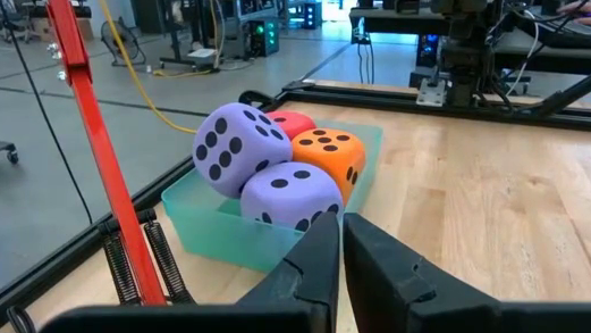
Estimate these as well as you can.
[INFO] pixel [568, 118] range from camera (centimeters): 65
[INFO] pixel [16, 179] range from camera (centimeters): 228
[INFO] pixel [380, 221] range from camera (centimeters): 45
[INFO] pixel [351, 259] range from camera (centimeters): 9
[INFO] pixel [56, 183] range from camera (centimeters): 221
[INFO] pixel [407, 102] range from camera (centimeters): 75
